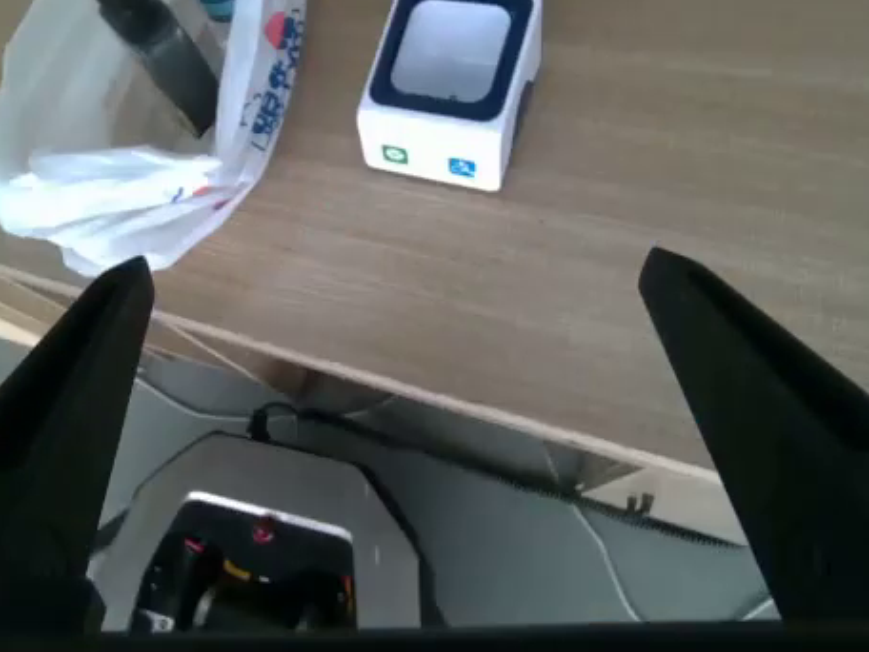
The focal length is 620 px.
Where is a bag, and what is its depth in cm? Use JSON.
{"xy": [101, 182], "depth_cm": 38.3}
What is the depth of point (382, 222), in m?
0.432
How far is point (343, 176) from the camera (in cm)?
45.1
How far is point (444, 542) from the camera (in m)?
1.076
